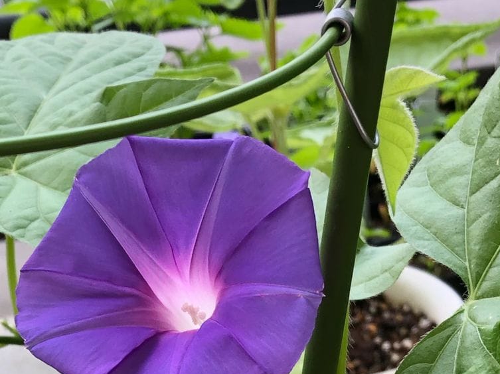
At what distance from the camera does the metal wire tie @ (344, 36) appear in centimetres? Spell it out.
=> Thirty-four centimetres
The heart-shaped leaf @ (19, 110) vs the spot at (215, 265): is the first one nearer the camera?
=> No
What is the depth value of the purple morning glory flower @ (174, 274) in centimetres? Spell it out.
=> Thirty-eight centimetres
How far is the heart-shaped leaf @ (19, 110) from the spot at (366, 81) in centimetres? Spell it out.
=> Sixteen centimetres
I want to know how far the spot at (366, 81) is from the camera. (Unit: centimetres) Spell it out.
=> Thirty-four centimetres
